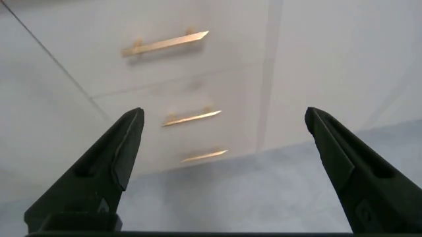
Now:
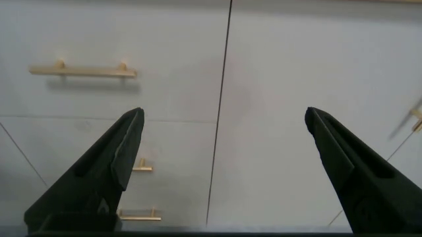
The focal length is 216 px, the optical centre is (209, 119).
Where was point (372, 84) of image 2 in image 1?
[398, 12]
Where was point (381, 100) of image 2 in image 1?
[406, 23]
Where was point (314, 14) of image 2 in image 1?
out of view
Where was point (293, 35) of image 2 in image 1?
out of view
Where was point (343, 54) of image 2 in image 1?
out of view
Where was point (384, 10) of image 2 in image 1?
out of view
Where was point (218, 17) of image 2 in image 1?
out of view
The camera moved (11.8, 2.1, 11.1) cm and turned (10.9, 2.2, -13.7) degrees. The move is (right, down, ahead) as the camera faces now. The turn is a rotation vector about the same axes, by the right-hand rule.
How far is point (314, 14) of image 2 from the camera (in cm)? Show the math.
Same point in image 1: out of view, so can't triangulate
Estimated depth ≈ 26.9 cm
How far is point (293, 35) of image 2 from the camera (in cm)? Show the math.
Same point in image 1: out of view, so can't triangulate
Estimated depth ≈ 28.8 cm
